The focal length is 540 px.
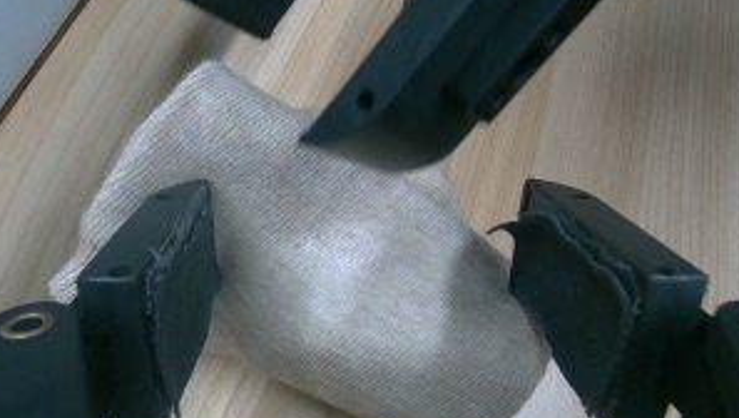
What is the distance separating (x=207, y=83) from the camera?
0.271ft

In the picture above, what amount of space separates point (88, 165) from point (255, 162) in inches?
2.81

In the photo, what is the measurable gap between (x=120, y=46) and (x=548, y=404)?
14.9 centimetres

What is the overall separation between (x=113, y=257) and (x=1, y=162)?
9.5 centimetres

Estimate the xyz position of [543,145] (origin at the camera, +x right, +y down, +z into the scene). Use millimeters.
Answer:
(49, -18, 160)

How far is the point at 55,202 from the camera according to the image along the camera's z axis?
12.8 centimetres

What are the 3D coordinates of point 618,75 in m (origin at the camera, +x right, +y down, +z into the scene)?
(0.077, -0.041, 0.176)

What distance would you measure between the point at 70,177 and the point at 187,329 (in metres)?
0.08

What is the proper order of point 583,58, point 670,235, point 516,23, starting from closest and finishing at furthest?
point 516,23 → point 670,235 → point 583,58

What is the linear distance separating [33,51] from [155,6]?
0.04 metres

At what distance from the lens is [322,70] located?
15.9 centimetres

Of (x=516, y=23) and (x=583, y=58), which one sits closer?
(x=516, y=23)

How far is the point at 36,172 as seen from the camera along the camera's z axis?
5.14 inches

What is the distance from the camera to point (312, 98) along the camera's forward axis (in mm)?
154

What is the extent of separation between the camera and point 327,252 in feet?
0.31

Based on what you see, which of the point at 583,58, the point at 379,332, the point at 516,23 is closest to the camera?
the point at 516,23

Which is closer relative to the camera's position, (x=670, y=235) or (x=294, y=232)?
(x=294, y=232)

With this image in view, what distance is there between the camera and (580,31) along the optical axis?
0.18 meters

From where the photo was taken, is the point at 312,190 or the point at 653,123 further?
the point at 653,123

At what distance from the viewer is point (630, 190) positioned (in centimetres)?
15.8

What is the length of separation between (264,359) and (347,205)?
0.104 ft

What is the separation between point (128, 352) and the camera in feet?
0.19

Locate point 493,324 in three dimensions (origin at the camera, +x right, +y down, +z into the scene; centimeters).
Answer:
(2.1, 2.0, 9.3)
